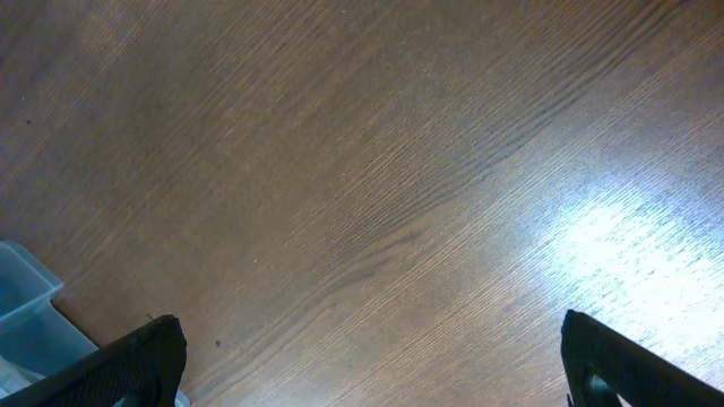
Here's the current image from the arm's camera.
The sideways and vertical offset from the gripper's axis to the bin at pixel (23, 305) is 30.4 centimeters to the left and 15.0 centimeters down.
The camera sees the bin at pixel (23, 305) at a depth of 32.8 centimeters.
